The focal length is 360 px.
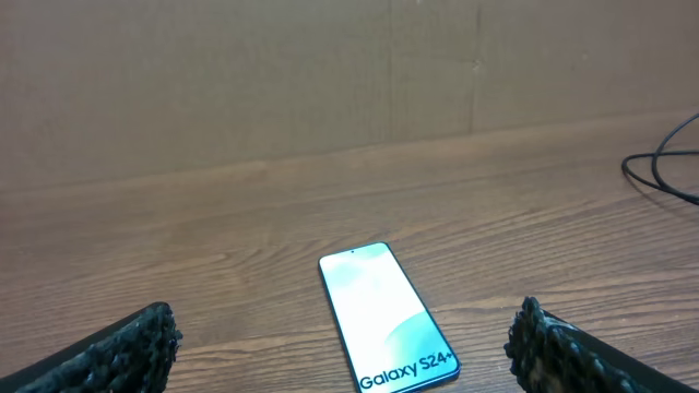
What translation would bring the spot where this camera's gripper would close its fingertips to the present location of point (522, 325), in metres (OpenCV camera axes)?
(0.049, 0.002, 0.002)

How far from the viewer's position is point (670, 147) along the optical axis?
0.520 metres

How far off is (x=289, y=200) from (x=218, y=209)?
0.095m

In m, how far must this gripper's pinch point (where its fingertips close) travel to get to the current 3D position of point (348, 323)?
0.206

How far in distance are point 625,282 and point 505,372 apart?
155mm

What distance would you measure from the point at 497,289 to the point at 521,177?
222 millimetres

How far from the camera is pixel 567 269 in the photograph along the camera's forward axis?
33.0 centimetres

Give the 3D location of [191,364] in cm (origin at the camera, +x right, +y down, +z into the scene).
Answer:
(-12.5, 13.1, 27.7)

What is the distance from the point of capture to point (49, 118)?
1.687ft

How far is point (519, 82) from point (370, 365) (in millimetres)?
542

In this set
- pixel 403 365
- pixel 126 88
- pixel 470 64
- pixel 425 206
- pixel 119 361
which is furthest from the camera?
pixel 470 64

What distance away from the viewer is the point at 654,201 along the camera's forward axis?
1.342 ft

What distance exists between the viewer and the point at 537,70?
595mm

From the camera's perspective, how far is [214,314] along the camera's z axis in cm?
31.8

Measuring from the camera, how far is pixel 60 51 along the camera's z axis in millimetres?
478

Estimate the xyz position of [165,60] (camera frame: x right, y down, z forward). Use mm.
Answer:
(-264, -196, 503)

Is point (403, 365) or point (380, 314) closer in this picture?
point (403, 365)

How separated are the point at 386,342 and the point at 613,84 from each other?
2.130 feet

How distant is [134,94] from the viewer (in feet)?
1.696

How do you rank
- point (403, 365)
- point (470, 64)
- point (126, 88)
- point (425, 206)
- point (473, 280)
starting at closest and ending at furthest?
point (403, 365) → point (473, 280) → point (425, 206) → point (126, 88) → point (470, 64)

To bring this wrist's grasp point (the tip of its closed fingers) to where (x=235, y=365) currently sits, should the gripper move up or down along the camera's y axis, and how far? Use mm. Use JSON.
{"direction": "down", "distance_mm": 96}

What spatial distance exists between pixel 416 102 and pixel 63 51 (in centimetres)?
51.4

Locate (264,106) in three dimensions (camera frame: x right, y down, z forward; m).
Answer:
(-0.134, -0.143, 0.555)

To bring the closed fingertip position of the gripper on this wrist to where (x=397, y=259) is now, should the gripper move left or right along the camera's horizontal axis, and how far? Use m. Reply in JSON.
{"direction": "right", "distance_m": 0.046}

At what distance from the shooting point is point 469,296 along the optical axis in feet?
1.026

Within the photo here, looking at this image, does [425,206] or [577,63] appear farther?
[577,63]

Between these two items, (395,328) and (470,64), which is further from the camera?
(470,64)
